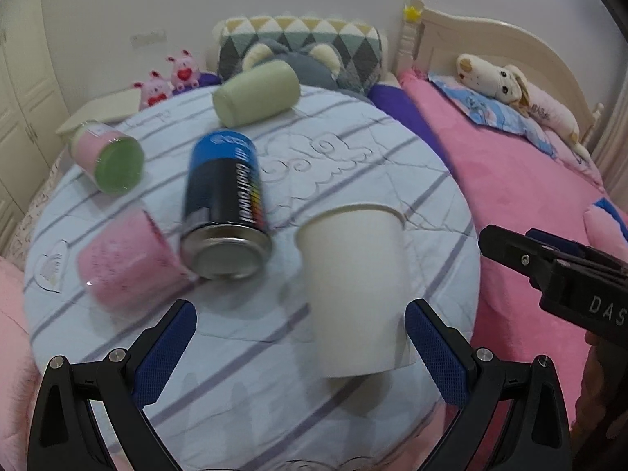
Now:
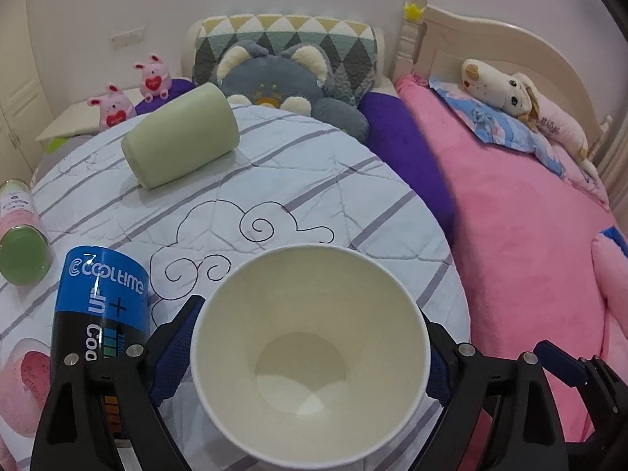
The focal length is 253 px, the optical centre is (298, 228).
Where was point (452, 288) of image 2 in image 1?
[453, 186]
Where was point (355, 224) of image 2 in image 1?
[384, 148]
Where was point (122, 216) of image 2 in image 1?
hidden
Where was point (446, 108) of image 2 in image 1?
[443, 97]
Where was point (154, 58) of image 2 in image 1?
[185, 52]
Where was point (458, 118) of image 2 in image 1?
[454, 105]
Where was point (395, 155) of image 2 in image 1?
hidden
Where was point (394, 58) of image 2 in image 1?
[396, 55]
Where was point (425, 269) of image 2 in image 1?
[432, 173]
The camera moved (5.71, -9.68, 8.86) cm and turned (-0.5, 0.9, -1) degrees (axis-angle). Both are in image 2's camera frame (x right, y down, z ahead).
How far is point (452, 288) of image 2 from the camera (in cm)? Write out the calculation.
In image 1: (453, 186)
Lens distortion: too large to triangulate
Depth ≈ 16.9 cm
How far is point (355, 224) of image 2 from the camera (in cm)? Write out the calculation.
In image 1: (384, 148)
Lens distortion: too large to triangulate
Depth ≈ 20.1 cm
